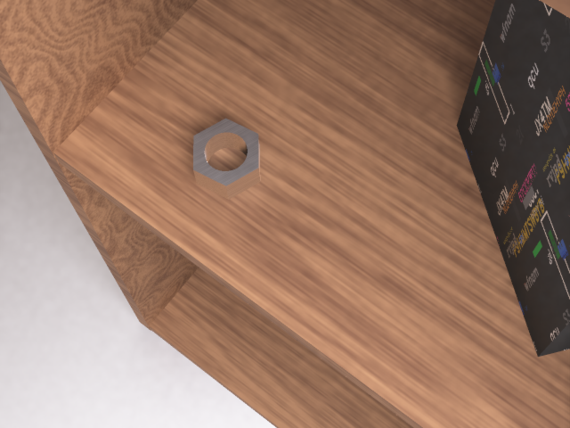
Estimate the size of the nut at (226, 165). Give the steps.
Actual span ≈ 3.2 cm
Endpoints: (226, 119), (226, 198)
Span in pixels = 198 - 119 = 79 px
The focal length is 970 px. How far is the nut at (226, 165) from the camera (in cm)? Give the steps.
Distance from the camera = focal length × actual span / span in pixels = 970 × 3.2 / 79 = 39.3 cm
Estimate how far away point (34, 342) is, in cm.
64.5
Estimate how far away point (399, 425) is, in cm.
60.9
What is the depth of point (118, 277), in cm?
55.2
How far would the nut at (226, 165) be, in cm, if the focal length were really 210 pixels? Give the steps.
Distance from the camera = focal length × actual span / span in pixels = 210 × 3.2 / 79 = 8.5 cm
